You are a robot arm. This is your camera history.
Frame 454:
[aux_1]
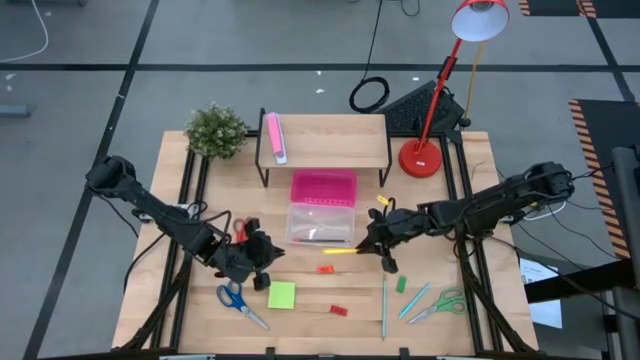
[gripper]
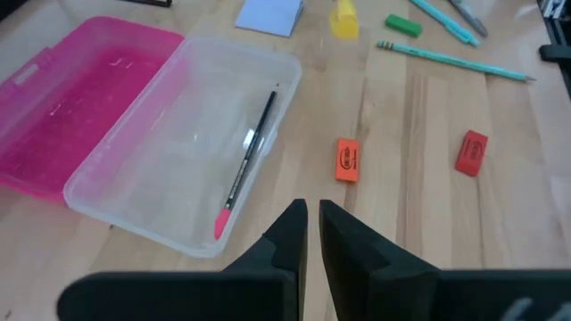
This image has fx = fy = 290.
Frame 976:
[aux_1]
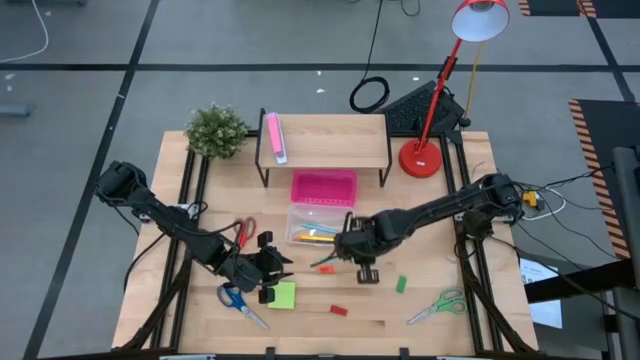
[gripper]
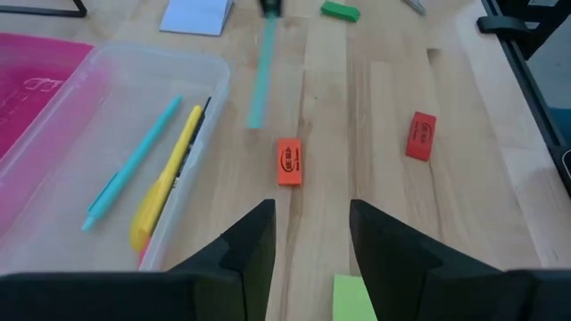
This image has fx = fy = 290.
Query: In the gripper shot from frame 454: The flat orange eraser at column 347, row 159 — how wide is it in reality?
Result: Around 2.2 centimeters.
